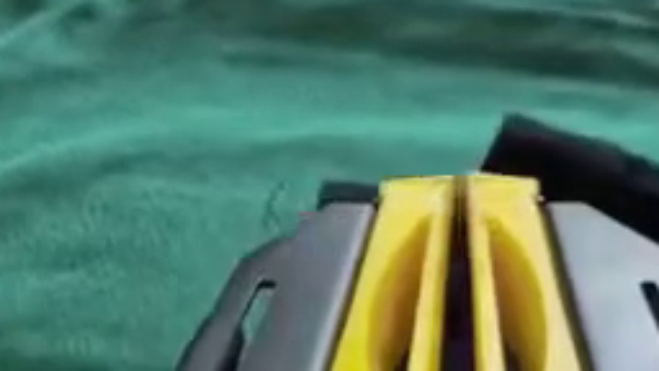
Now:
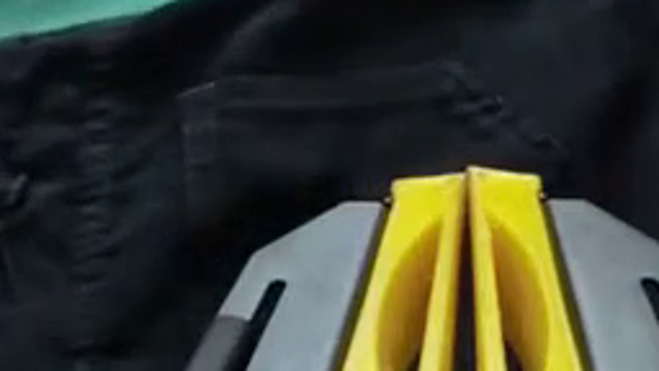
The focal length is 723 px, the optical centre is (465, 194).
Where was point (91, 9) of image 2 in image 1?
[498, 118]
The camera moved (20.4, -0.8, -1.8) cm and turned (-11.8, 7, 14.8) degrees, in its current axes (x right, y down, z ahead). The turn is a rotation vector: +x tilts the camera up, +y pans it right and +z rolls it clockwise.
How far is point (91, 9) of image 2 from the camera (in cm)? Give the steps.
In image 1: (498, 118)
Lens distortion: too large to triangulate
Estimated depth ≈ 46.1 cm
